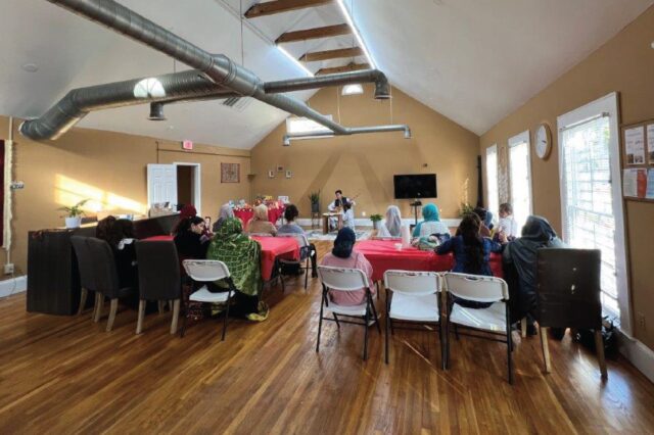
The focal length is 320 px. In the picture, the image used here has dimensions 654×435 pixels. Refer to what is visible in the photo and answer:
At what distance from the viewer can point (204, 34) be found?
17.1ft

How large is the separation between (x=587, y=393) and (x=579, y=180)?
213 cm

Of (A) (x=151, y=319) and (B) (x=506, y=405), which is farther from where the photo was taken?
(A) (x=151, y=319)

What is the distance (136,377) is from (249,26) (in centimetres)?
550

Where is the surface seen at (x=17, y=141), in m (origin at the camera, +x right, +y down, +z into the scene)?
(-4.79, -1.18, 4.99)

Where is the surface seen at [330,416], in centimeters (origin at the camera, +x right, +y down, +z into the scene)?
(2, 124, 201)

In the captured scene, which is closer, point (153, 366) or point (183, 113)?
point (153, 366)

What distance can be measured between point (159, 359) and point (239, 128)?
25.5 ft

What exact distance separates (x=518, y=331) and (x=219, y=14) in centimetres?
586

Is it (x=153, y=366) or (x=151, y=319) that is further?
(x=151, y=319)

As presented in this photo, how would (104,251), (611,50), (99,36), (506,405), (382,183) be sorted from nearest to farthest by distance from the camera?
1. (506,405)
2. (611,50)
3. (104,251)
4. (99,36)
5. (382,183)

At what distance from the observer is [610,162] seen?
8.76ft

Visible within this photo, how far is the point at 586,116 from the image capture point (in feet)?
9.89

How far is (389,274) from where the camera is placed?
2.52 meters

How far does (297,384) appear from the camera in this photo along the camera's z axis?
235cm

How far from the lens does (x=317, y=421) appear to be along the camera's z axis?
77.3 inches

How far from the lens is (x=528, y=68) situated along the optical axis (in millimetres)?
3834

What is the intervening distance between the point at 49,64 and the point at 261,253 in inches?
160

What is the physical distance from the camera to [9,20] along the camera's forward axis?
11.9 feet

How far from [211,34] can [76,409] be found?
17.5 ft

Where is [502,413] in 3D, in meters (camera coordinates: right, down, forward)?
(1.08, 1.20, 1.98)

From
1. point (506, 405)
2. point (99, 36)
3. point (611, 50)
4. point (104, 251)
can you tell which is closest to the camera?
point (506, 405)

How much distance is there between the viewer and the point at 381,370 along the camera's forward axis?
8.18 ft
